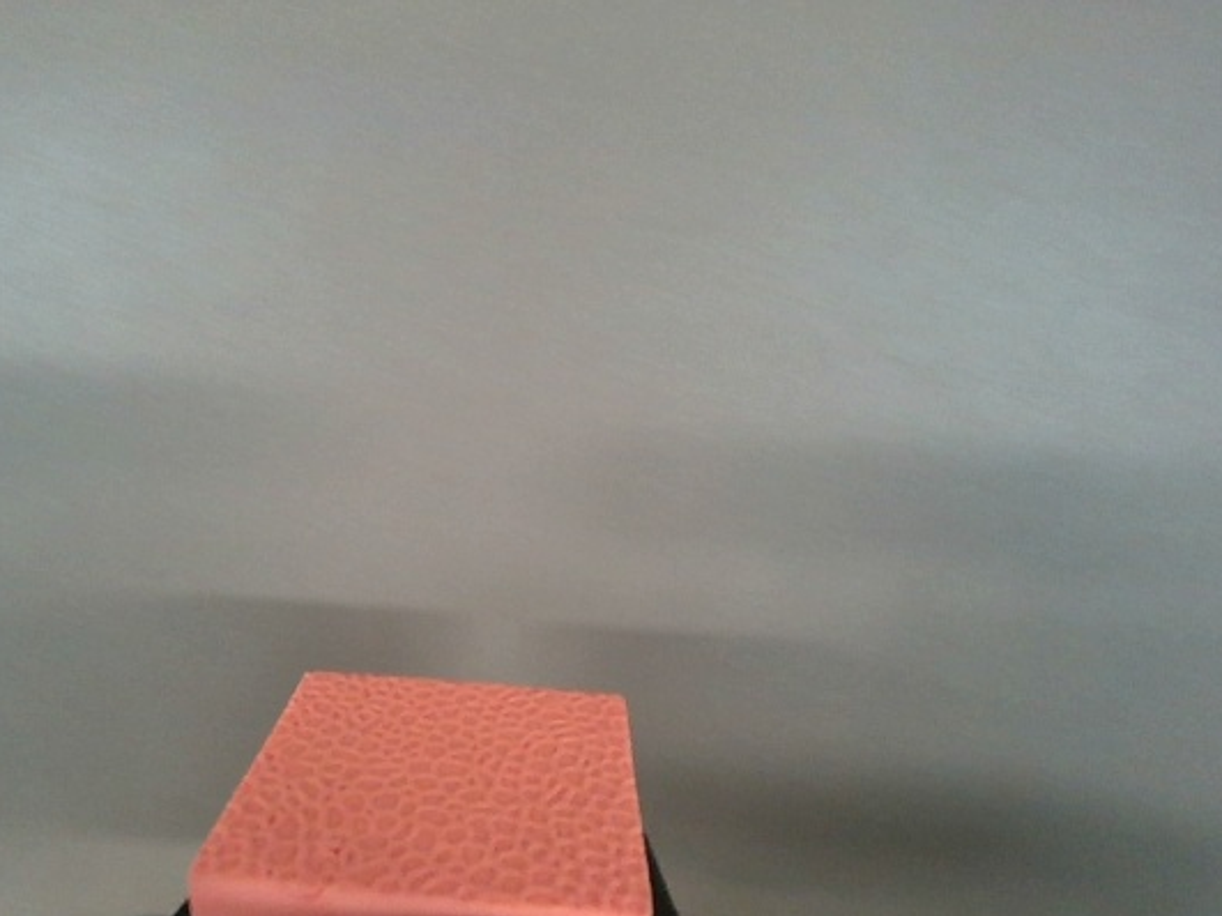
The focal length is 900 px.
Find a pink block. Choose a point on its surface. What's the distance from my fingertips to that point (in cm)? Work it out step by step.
Where the fingertips would meet: at (443, 899), depth ~ 16.4 cm
Pink block: at (424, 887), depth ~ 11.2 cm
Forward = object depth - fingertip depth = 11.2 - 16.4 = -5.2 cm
Right of the fingertips ~ 0.1 cm
Down from the fingertips ~ -2.2 cm
Distance = sqrt(forward**2 + right**2 + down**2) = sqrt((-5.2)**2 + 0.1**2 + (-2.2)**2) = 5.6 cm
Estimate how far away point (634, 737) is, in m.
0.260
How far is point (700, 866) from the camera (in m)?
0.269
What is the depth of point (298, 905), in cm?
11.0
